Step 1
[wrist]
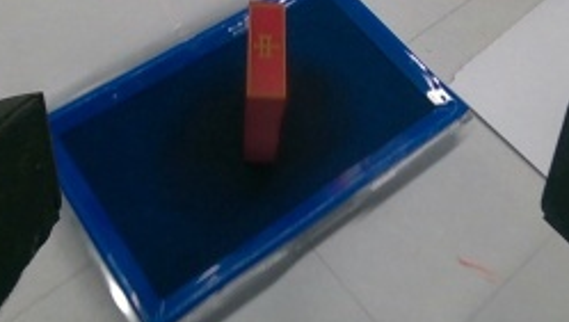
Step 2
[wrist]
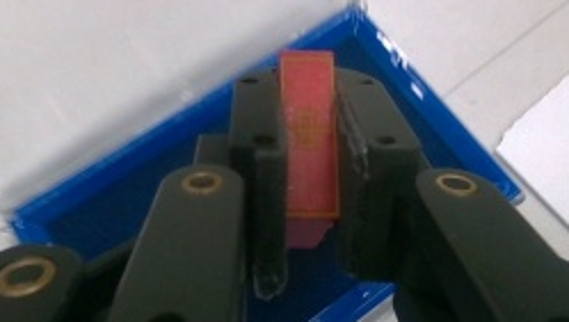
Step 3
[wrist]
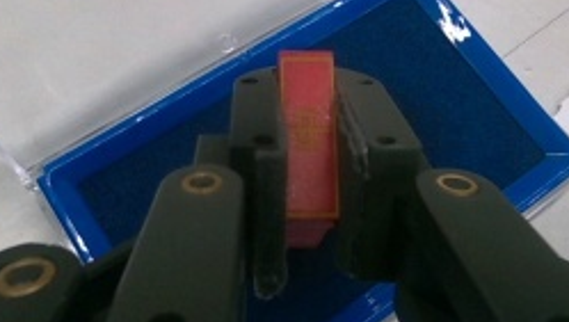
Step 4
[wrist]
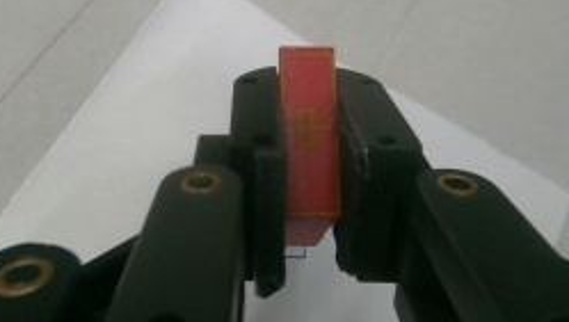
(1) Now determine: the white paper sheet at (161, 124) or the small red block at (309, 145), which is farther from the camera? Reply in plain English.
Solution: The white paper sheet, I'd say.
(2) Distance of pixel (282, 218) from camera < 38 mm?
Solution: No.
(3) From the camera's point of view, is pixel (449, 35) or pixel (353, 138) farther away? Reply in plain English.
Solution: The more distant is pixel (449, 35).
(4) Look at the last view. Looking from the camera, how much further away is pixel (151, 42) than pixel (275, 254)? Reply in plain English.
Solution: Pixel (151, 42) is 65 mm farther back.
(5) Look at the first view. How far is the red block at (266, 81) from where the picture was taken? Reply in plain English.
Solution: Looks like 128 mm.
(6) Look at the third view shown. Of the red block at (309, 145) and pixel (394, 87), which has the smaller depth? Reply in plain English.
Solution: The red block at (309, 145) sits closer.
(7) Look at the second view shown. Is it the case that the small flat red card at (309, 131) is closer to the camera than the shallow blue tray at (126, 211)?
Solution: Yes.
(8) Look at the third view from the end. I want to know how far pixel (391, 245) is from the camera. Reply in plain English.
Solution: The camera is 91 mm from pixel (391, 245).
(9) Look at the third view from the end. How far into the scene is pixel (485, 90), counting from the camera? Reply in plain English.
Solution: It's about 182 mm away.
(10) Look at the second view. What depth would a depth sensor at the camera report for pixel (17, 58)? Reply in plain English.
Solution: The depth is 174 mm.
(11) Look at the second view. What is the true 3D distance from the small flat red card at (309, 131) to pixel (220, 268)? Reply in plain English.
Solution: Straight line: 51 mm.
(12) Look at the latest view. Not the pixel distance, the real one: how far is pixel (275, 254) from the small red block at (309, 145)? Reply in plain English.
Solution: Estimated: 26 mm.
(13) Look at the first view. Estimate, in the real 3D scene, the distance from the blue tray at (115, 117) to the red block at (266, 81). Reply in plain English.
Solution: Somewhere around 68 mm.
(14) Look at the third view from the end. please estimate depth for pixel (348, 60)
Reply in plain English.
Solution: 167 mm, roughly.
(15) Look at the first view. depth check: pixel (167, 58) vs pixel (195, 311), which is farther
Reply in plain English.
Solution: Pixel (167, 58), I'd say.
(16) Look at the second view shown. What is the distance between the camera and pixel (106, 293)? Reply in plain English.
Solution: I'd say 72 mm.
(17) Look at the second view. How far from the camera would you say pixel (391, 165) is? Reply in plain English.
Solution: Looks like 85 mm.
